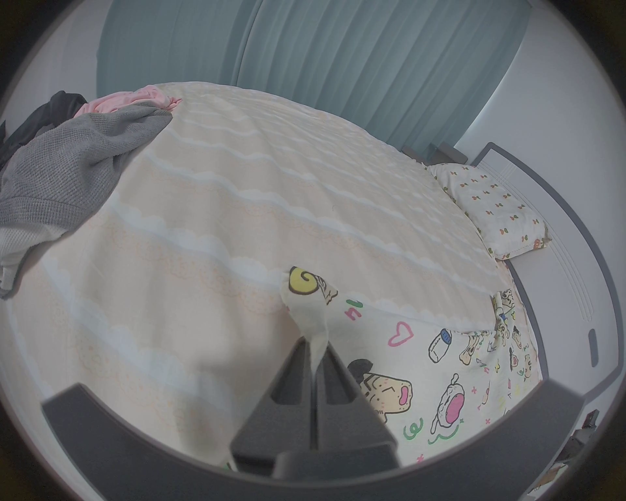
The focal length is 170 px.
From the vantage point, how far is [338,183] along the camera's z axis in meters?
0.234

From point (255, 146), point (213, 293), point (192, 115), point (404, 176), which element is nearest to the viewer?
point (213, 293)

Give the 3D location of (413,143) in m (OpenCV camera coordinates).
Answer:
(0.827, -0.872, 1.106)

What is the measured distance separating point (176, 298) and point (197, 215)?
0.068 meters

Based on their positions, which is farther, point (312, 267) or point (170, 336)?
point (312, 267)

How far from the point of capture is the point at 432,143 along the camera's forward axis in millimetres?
1066

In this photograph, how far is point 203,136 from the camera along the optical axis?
7.81 inches

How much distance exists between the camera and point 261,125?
30.0 cm

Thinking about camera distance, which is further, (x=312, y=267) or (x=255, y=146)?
(x=255, y=146)

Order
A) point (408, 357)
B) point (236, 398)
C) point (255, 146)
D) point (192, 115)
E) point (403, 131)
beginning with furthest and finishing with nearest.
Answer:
point (403, 131)
point (192, 115)
point (255, 146)
point (408, 357)
point (236, 398)

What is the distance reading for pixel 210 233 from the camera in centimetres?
11.2

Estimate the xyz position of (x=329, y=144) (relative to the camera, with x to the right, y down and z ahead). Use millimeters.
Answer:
(42, -254, 362)

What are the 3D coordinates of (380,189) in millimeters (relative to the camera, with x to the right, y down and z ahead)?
(125, -110, 285)

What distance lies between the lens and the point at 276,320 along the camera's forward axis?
0.316 ft

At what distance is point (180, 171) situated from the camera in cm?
14.0

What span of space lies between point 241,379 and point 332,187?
0.730 feet

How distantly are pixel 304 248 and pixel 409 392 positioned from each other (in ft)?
0.465

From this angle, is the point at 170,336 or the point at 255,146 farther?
the point at 255,146

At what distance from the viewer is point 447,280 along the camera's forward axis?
0.644 feet

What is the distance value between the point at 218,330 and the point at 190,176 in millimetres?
152

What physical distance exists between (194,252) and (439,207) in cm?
57.0

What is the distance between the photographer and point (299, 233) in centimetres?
14.5

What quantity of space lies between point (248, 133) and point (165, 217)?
21.8 centimetres
